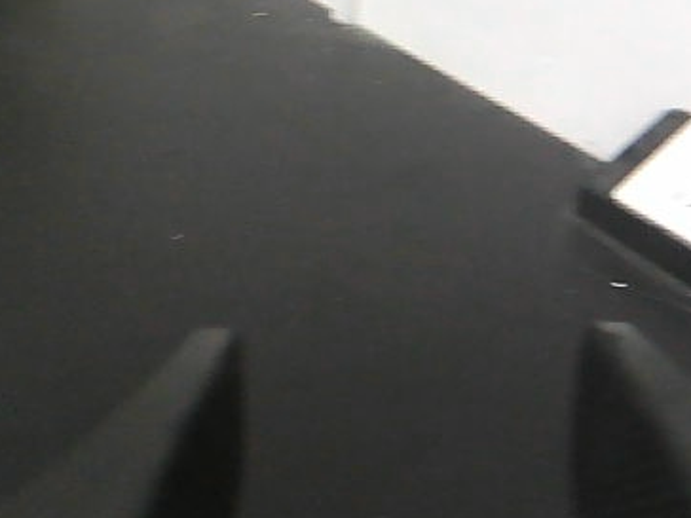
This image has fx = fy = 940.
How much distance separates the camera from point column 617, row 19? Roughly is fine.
about 69 cm
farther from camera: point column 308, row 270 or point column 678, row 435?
point column 308, row 270
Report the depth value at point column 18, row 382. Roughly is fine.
about 47 cm
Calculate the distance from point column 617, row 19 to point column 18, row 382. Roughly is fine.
about 49 cm
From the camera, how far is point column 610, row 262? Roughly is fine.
about 61 cm
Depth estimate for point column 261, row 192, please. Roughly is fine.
about 65 cm
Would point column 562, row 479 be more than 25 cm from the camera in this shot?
yes
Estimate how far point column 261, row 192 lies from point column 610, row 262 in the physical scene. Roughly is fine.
about 24 cm
